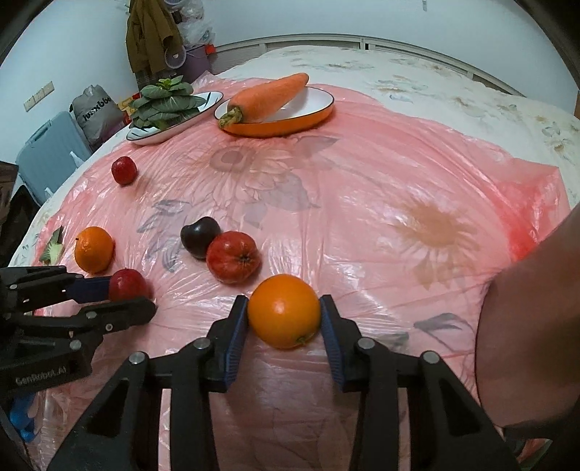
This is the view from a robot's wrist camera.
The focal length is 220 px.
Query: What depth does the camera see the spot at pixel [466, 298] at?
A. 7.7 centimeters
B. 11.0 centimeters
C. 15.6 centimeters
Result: B
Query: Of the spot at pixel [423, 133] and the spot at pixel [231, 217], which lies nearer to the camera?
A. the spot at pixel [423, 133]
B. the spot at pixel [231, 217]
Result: B
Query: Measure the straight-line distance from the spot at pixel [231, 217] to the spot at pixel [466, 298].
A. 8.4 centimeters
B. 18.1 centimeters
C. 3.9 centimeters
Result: B
